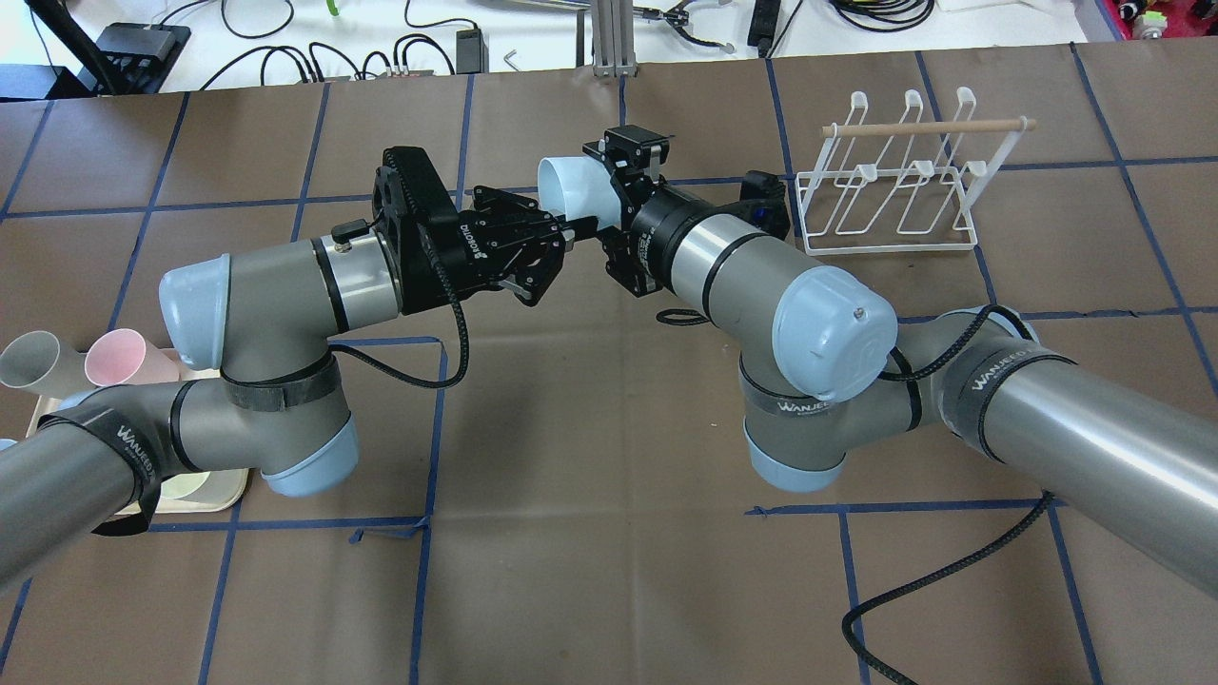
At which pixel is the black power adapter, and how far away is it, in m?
(472, 59), 1.189 m
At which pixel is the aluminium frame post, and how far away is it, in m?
(614, 57), 1.037 m
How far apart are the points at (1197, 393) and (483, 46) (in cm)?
119.1
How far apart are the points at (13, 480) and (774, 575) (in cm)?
66.7
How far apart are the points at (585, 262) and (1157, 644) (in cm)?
78.5
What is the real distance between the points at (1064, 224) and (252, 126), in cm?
123.0
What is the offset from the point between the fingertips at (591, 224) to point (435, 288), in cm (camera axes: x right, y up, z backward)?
-11.8, -6.6, 8.7
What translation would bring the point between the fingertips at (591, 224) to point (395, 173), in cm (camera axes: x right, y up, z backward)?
-13.4, 1.1, 13.6
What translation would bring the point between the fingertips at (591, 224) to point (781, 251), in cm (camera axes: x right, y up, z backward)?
13.1, -4.7, 16.2
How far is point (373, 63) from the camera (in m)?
1.208
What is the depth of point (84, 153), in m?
1.080
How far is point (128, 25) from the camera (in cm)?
128.8
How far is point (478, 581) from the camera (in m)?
0.768
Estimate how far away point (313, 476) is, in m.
0.522
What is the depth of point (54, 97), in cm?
113.7
